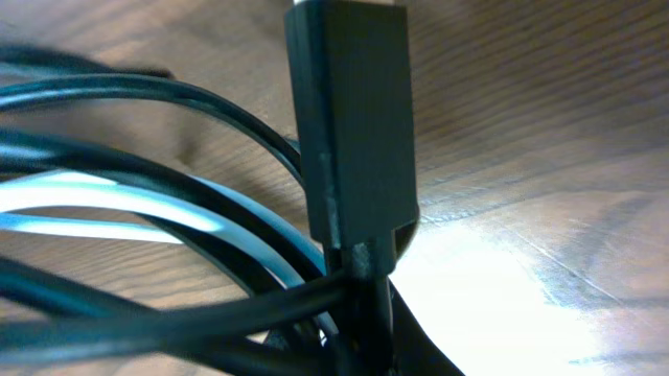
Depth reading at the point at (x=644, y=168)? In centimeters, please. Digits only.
14.5

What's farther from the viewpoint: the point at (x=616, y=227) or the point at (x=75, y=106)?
point at (x=75, y=106)

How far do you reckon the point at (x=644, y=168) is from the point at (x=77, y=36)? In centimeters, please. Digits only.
33.6

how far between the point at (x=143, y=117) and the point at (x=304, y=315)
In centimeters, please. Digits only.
20.1

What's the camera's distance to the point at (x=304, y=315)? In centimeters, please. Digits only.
7.3

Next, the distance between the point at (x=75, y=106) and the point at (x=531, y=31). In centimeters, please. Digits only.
28.4

